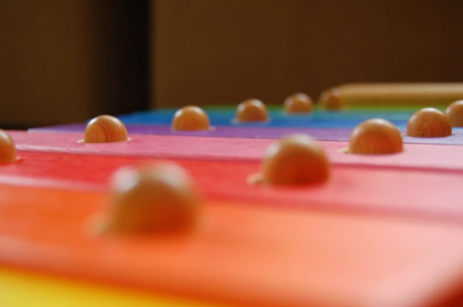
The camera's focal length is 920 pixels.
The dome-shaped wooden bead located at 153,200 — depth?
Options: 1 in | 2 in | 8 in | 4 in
4 in
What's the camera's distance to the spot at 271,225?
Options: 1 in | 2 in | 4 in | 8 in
4 in
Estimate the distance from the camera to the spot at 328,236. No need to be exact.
4 in
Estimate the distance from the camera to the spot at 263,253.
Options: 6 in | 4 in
4 in
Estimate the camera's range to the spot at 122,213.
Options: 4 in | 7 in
4 in
